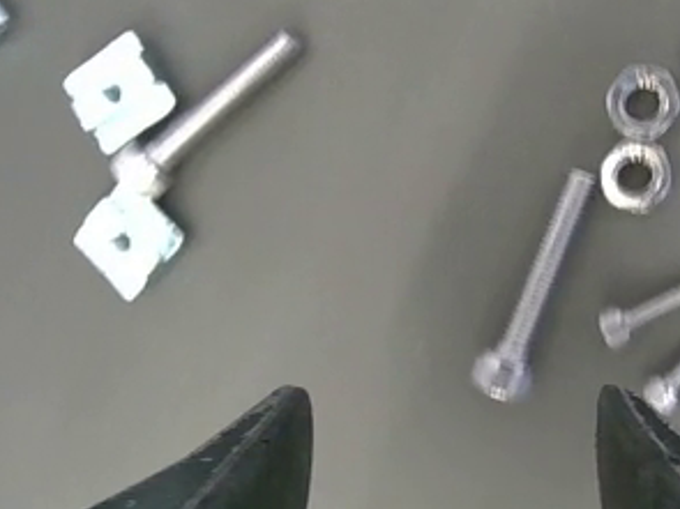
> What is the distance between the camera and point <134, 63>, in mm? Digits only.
204
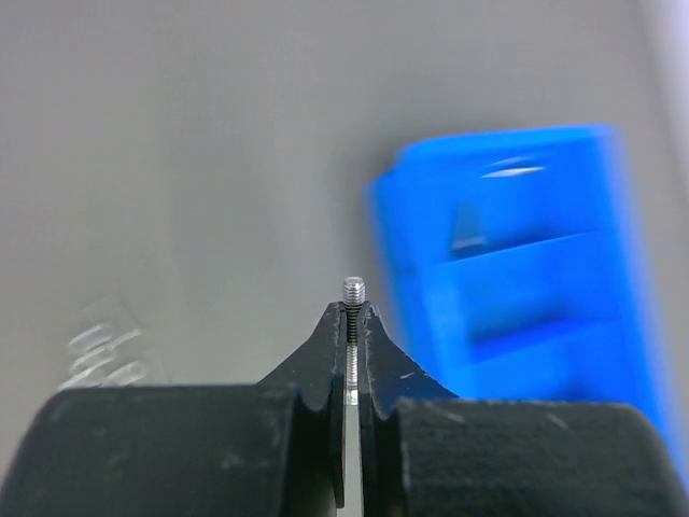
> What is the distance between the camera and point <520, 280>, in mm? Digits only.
435
